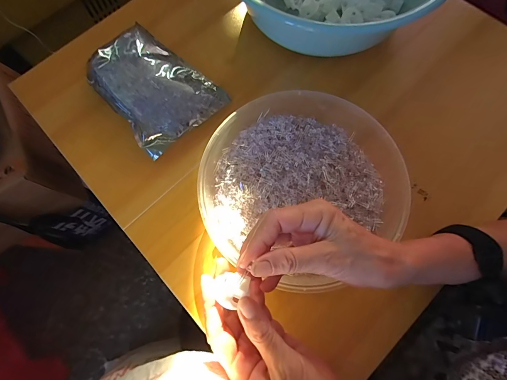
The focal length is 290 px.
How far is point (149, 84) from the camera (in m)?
0.386
